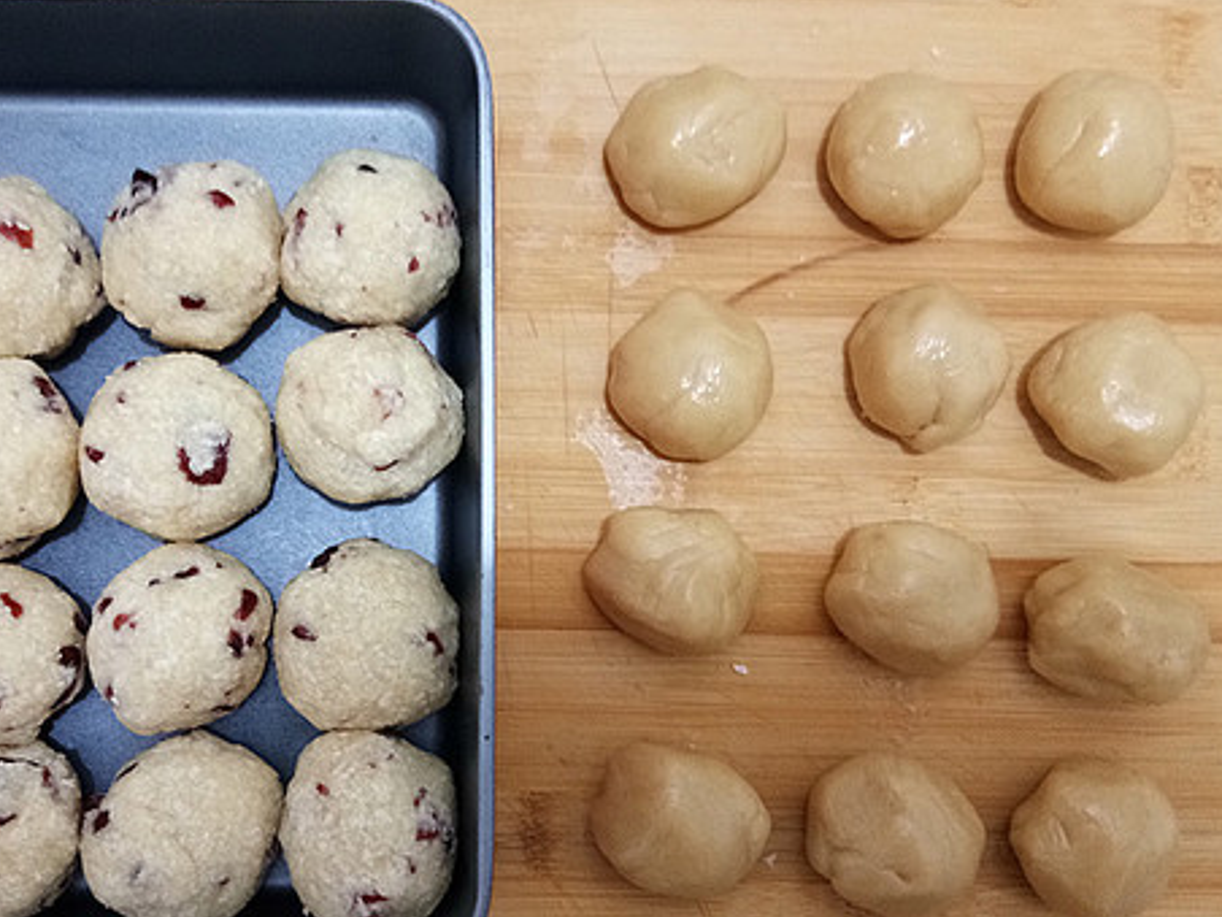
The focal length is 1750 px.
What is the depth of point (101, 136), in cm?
40.8
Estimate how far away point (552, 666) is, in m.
0.41
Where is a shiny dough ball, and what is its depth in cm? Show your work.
Location: (1115, 631)
Endpoints: (1025, 604), (1207, 658)
Size in pixels = sqrt((1207 - 1025)^2 + (658 - 604)^2) = 190 px
True size: about 4.3 cm
Depth = focal length * true size / size in pixels = 1750 * 4.3 / 190 = 39.6 cm
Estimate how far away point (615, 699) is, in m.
0.41
